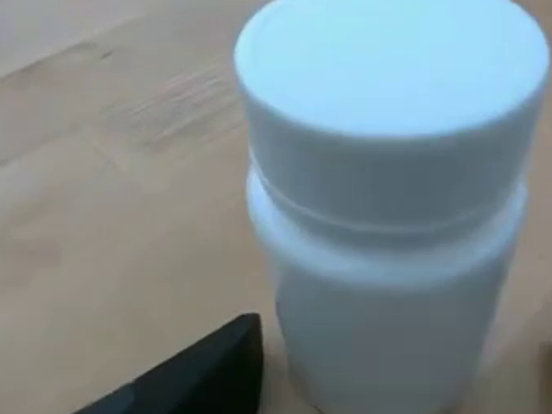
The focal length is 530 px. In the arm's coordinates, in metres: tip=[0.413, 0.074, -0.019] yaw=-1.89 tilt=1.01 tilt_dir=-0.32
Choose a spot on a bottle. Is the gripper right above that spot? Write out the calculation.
Bottle: at (390, 182)
Going straight down, the gripper lands at: (405, 327)
Offset right in the image ≈ -0.005 m
Offset up in the image ≈ -0.015 m (as if seen from straight overhead; perspective puts the point's pixel above the landing spot)
Image right, in the arm's axes = (cos(yaw), sin(yaw)) = (cos(-1.89), sin(-1.89)) = (-0.314, -0.949)
Image up, in the arm's axes = (-sin(yaw), cos(yaw)) = (0.949, -0.314)
Move = offset right · image right + offset up · image up = -0.005 · (-0.314, -0.949) + (-0.015) · (0.949, -0.314) = (-0.013, 0.009) m
Goal = tip + move = (0.413, 0.074) + (-0.013, 0.009) = (0.400, 0.083) m
Distance to move = √((-0.013)² + 0.009²) = 0.016 m
Lined up (within 0.02 m)? 0.016 < 0.02, so yes
